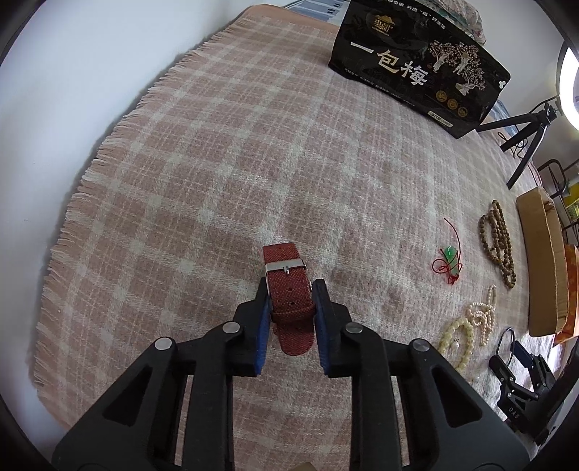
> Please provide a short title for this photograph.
Robotic gripper above a cloth-covered table
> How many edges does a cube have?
A cube has twelve edges.
> Can you tell how far pixel x=320, y=173 is from the camera, in inches? Number only.
7.1
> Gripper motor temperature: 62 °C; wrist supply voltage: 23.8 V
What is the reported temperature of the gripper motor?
62 °C
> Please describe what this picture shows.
A black gripper is positioned around a dark red band-like item with a metallic part, above a table covered in brownish checked cloth, with various cords and other items along the right side.
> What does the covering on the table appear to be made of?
Woven fabric
> Depth to pixel x=136, y=140, please. [inches] Number only.
6.3
> distance camera pixel x=134, y=207
[inches] Number only.
5.7
> Can you tell how far the red woven watch at pixel x=288, y=286 is from the camera, in inches? Number only.
4.1
